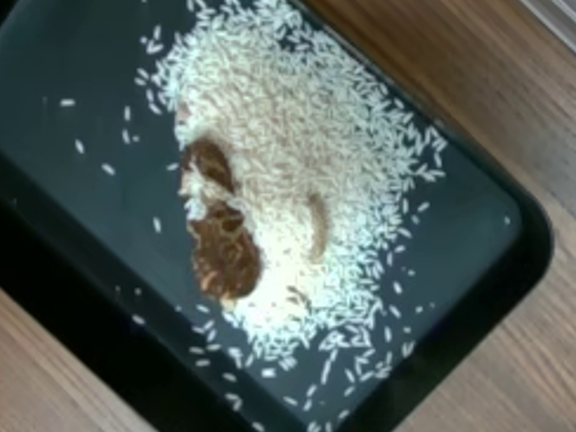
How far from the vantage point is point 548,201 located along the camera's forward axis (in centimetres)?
32.5

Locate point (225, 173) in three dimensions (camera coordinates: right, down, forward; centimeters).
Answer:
(-2.7, -1.9, 34.7)

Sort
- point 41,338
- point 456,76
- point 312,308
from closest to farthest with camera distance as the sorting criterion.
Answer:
point 456,76 < point 312,308 < point 41,338

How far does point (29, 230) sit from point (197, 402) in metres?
0.12

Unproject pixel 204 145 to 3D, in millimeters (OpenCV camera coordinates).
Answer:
(-38, -33, 353)

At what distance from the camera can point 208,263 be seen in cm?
34.7

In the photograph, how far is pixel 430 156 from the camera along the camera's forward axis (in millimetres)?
330

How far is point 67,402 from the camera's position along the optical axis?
405mm

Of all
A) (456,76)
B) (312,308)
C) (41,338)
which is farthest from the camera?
(41,338)

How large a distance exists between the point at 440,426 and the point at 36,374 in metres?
0.20

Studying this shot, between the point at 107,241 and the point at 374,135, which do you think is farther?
the point at 107,241

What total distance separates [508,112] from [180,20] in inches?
5.98

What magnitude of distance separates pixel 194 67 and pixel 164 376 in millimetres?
149

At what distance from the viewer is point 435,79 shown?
326 mm

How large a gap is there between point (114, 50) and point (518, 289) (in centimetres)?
21.2

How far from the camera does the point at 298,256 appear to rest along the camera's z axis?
350 mm

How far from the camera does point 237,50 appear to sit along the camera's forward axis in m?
0.34

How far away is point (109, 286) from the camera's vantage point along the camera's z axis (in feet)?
1.26

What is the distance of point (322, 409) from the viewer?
0.37 metres

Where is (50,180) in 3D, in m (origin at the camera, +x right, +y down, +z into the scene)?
(-0.115, -0.018, 0.381)

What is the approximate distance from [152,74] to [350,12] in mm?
96

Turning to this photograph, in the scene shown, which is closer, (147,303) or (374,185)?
(374,185)
